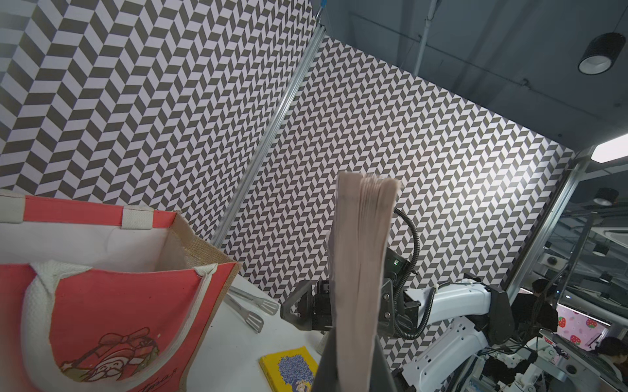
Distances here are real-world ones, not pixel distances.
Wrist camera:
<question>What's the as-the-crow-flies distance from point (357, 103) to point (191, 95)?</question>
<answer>0.548 meters</answer>
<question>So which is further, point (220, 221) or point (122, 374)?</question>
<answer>point (220, 221)</answer>
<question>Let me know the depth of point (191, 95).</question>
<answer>0.570 meters</answer>
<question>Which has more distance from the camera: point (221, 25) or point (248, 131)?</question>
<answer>point (248, 131)</answer>
